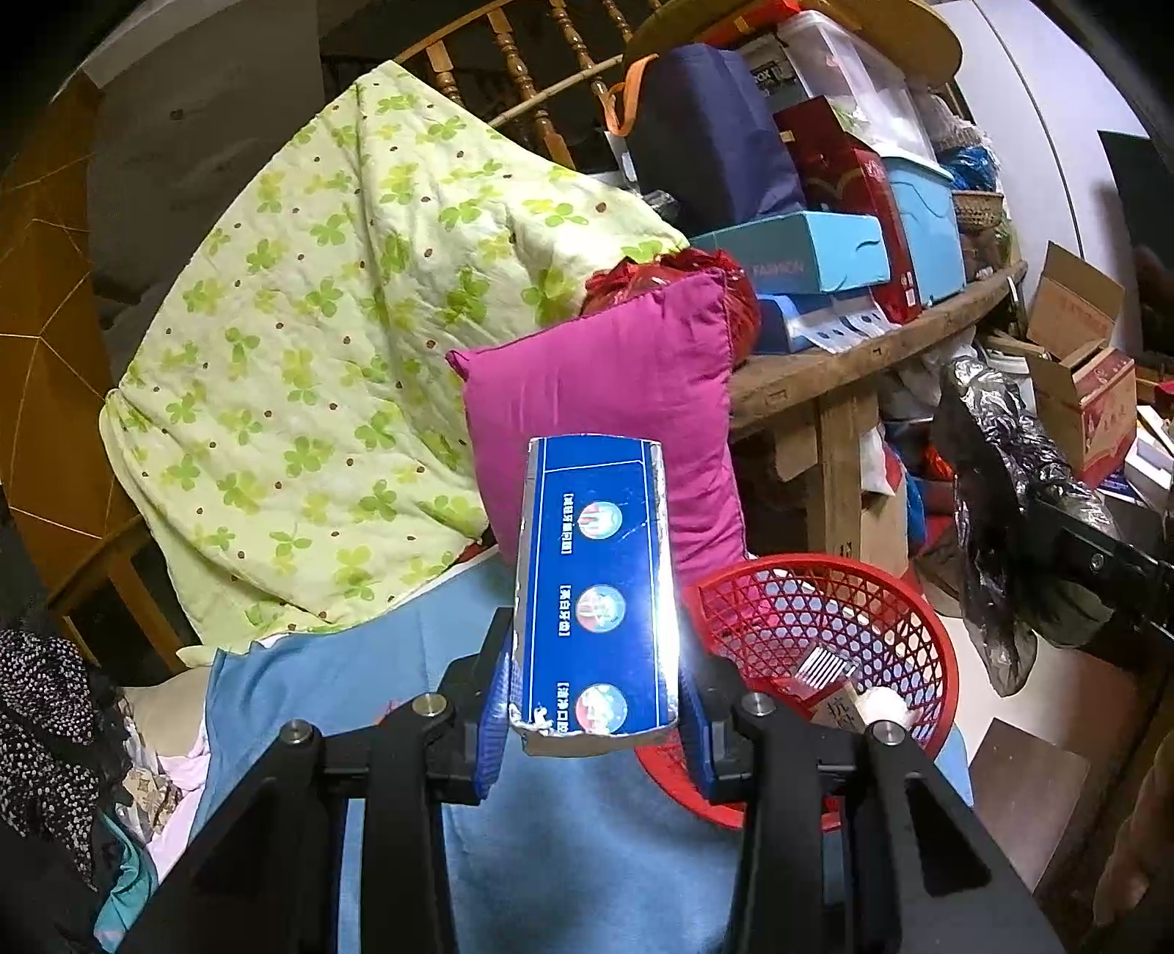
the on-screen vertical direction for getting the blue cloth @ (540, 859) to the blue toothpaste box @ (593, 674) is up
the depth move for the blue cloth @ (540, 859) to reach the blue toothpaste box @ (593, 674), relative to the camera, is closer
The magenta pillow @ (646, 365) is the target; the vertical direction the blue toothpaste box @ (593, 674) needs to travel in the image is up.
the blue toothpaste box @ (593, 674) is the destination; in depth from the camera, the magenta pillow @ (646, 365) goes closer
